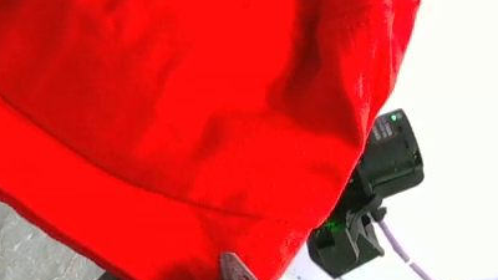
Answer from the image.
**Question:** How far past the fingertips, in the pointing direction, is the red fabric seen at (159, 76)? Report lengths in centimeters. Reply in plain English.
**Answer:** About 4.9 centimetres, forward only.

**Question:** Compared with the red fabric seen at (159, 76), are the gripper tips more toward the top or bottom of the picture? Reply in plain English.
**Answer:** The gripper tips are closer to the bottom edge than the red fabric seen at (159, 76).

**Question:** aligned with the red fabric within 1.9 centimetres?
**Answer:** no

